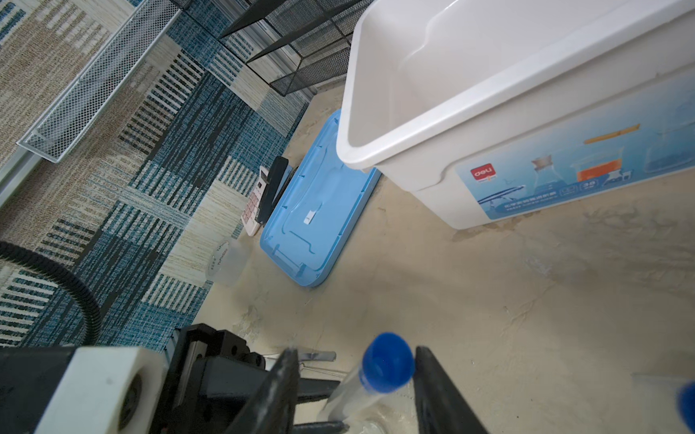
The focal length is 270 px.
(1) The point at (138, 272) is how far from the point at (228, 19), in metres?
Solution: About 0.629 m.
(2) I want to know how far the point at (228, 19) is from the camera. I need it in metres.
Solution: About 0.702 m.
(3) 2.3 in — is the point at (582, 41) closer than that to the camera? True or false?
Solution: False.
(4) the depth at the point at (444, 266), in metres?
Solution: About 0.299 m.
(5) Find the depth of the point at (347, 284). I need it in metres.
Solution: About 0.385 m.
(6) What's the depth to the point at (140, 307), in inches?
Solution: About 26.2 in.
